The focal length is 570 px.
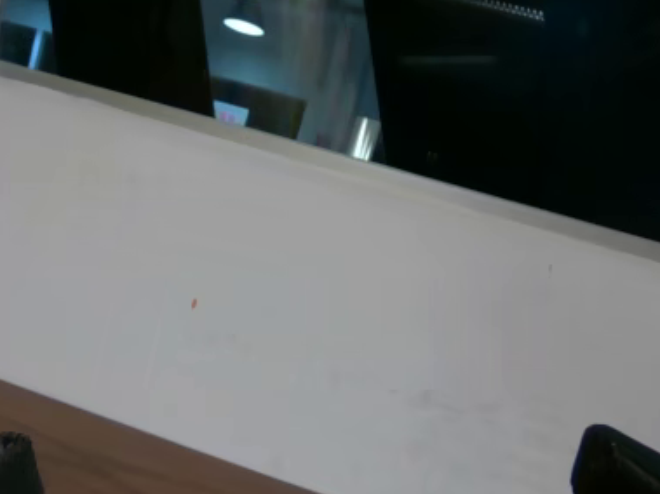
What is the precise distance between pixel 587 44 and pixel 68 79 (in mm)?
585

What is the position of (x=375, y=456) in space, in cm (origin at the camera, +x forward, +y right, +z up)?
(62.8, 4.9, -23.4)

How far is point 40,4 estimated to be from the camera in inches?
26.55

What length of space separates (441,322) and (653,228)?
248 millimetres

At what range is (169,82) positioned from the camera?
0.666m

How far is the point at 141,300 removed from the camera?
0.643 m

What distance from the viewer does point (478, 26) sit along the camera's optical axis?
63.3cm

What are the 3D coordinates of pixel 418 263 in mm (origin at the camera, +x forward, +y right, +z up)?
(616, 94, -18)

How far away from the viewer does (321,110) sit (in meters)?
0.652

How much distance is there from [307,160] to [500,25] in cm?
25.6

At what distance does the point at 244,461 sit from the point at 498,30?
1.837 ft

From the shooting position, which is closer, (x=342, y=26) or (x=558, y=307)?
(x=558, y=307)

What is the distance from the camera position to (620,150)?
626 millimetres

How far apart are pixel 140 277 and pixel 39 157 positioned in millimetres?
187

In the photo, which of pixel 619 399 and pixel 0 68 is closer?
pixel 619 399

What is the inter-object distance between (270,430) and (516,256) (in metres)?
0.331

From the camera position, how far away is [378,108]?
25.46 inches

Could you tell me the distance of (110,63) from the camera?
671 millimetres

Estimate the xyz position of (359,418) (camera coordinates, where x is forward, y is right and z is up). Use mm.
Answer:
(628, 32, -191)

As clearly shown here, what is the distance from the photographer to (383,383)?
624mm
